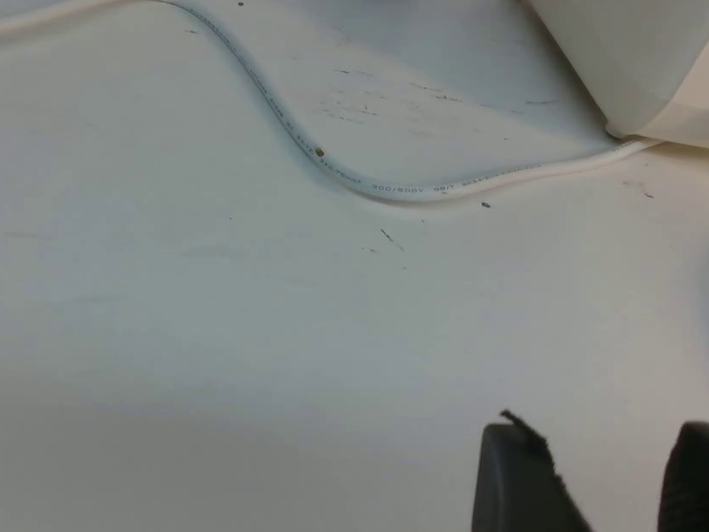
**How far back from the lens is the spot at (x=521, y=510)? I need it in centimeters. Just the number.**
9.3

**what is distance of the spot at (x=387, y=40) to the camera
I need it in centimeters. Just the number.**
44.0

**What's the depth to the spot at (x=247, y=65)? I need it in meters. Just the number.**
0.372

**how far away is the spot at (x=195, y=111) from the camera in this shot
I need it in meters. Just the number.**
0.334

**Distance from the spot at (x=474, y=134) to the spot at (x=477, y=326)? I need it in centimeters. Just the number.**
13.5

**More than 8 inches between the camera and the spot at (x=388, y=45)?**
yes

